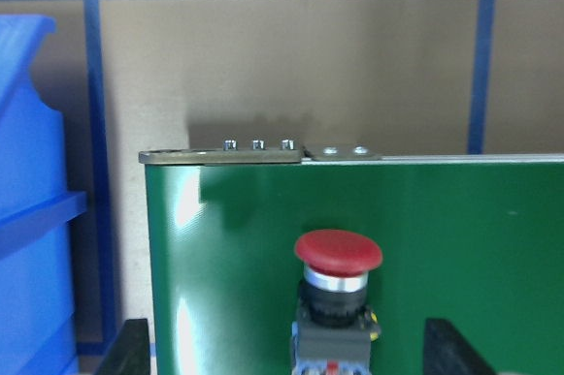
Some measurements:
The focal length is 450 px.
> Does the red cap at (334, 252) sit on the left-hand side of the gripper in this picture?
no
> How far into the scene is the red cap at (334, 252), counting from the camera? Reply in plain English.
The camera depth at the red cap at (334, 252) is 8.5 in.
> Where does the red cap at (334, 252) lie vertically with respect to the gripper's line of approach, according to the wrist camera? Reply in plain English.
In the gripper frame, the vertical correction needed to align with the red cap at (334, 252) is 0.4 in up.
